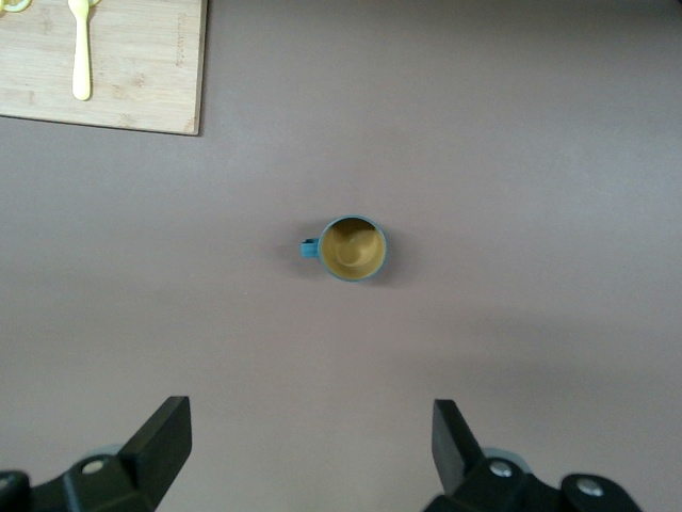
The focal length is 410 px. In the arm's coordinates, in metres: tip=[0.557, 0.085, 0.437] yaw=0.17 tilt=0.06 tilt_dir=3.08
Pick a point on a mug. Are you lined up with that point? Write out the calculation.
Mug: at (352, 245)
Where the gripper would land: (350, 267)
Gap right in the picture ≈ 0.003 m
Gap up in the picture ≈ 0.031 m
Picture right, in the arm's axes = (cos(yaw), sin(yaw)) = (cos(0.17), sin(0.17)) = (0.986, 0.169)
Picture up, in the arm's axes = (-sin(yaw), cos(yaw)) = (-0.169, 0.986)
Move = gap right × picture right + gap up × picture up = 0.003 × (0.986, 0.169) + 0.031 × (-0.169, 0.986) = (-0.002, 0.031) m
Target = tip + move = (0.557, 0.085) + (-0.002, 0.031) = (0.555, 0.116) m
Distance to move = √((-0.002)² + 0.031²) = 0.031 m
Lined up (within 0.02 m)? 0.031 ≥ 0.02, so no
